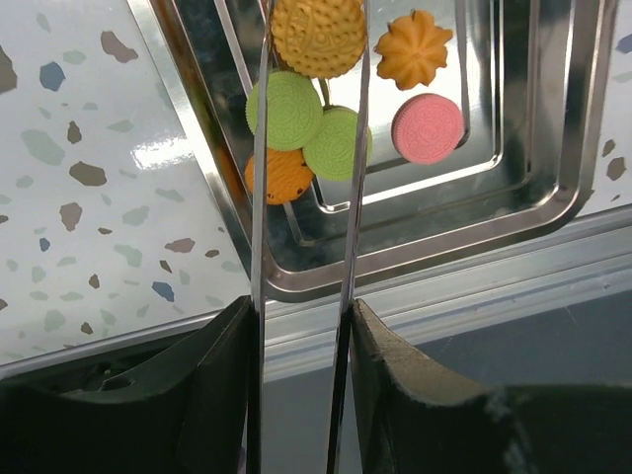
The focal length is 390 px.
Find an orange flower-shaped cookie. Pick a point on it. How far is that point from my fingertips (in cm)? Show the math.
Where the fingertips would meet: pixel (301, 303), depth ≈ 14.8 cm
Orange flower-shaped cookie: pixel (413, 49), depth ≈ 21.3 cm
Forward = object depth - fingertip depth = 21.3 - 14.8 = 6.5 cm
Right of the fingertips ≈ 5.9 cm
Down from the fingertips ≈ -13.1 cm
Total distance = sqrt(forward^2 + right^2 + down^2) = sqrt(6.5^2 + 5.9^2 + (-13.1)^2) = 15.8 cm
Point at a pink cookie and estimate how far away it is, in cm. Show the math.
Location: (429, 128)
Edge pixels: (401, 154), (453, 102)
Apparent span = sqrt((453 - 401)^2 + (154 - 102)^2) = 74 px
Actual span ≈ 4.4 cm
Distance = focal length * actual span / apparent span = 390 * 4.4 / 74 = 23.2 cm
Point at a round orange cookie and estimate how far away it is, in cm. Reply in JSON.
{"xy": [290, 177], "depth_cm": 24.8}
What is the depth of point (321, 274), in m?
0.30
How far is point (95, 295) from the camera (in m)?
0.29
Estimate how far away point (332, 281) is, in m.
0.29
